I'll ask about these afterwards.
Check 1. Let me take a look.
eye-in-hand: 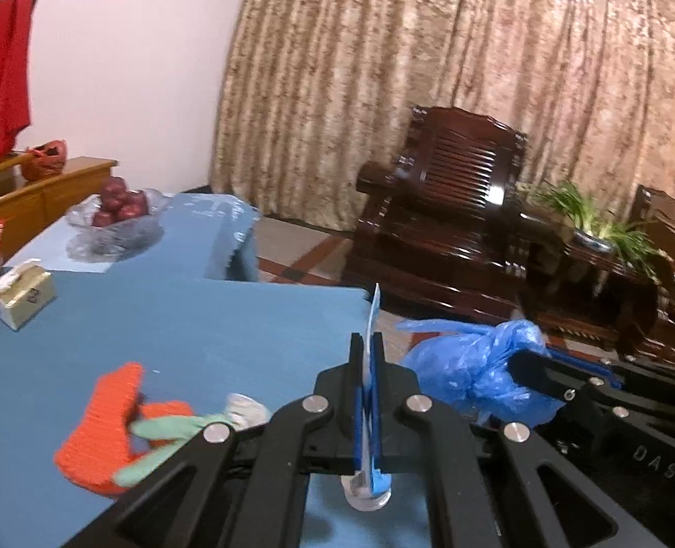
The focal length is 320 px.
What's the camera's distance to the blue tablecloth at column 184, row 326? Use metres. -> around 0.41 m
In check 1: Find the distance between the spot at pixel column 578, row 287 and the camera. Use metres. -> around 1.63 m
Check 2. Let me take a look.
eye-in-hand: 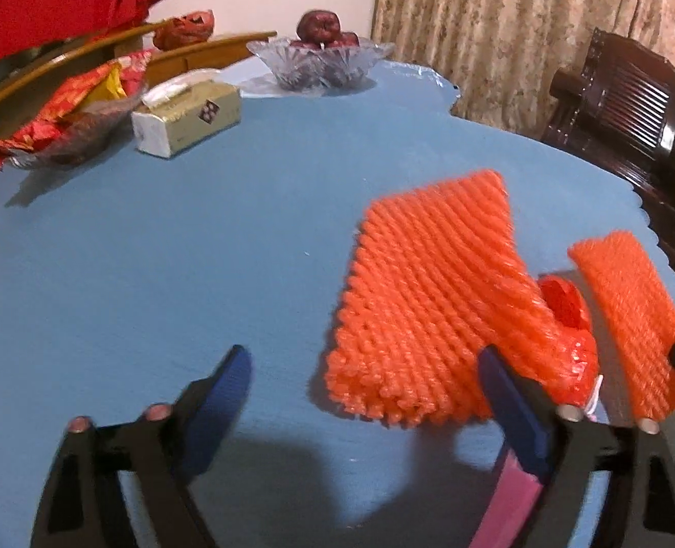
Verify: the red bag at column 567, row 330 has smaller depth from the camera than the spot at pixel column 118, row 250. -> yes
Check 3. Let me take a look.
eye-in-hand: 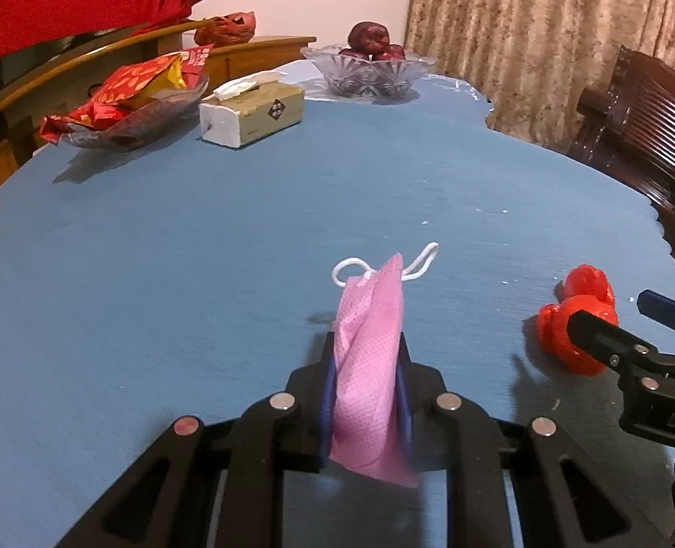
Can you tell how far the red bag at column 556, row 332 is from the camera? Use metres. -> around 0.14 m
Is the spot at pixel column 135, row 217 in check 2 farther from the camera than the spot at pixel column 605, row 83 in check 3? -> no
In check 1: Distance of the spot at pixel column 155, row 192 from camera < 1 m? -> yes
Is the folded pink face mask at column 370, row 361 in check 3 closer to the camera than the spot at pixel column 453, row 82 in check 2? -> yes
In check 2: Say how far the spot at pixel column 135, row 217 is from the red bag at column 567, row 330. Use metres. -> around 0.31 m
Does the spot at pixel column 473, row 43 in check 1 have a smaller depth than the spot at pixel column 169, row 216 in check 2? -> no
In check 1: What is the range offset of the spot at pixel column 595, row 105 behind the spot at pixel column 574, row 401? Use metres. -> around 1.15 m
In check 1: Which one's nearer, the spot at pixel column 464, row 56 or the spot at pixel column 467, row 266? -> the spot at pixel column 467, row 266
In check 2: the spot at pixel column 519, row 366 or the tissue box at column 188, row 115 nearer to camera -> the spot at pixel column 519, row 366
